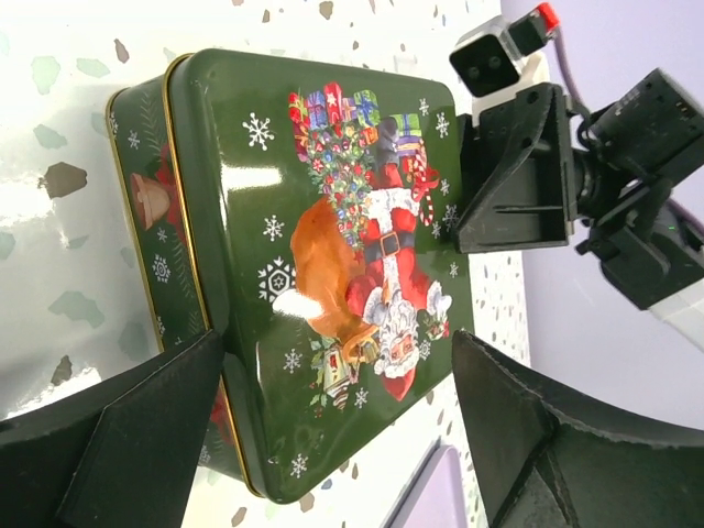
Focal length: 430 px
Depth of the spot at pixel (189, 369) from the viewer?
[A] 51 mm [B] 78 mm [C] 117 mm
C
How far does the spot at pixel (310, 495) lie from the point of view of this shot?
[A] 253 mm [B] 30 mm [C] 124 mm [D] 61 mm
A
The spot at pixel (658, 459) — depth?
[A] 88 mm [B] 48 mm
B
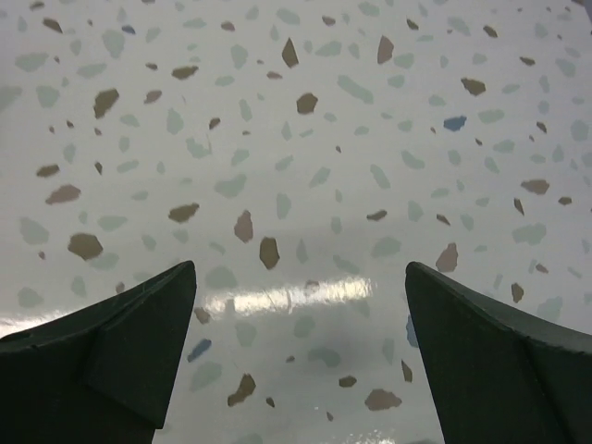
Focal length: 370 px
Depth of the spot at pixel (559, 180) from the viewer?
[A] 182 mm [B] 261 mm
B
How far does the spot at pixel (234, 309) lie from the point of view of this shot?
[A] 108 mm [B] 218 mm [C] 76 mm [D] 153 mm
B
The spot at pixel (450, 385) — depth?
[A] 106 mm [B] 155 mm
A
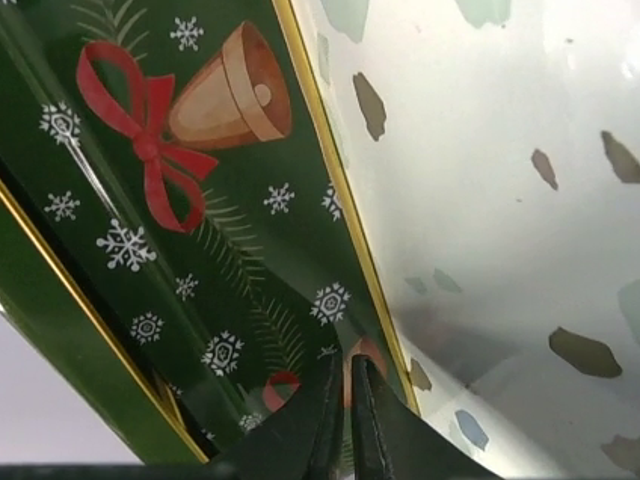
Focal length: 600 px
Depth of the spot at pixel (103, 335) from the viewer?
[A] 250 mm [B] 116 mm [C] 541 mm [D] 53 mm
B
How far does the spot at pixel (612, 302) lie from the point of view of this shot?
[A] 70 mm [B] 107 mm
A
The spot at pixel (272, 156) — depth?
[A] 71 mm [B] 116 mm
B
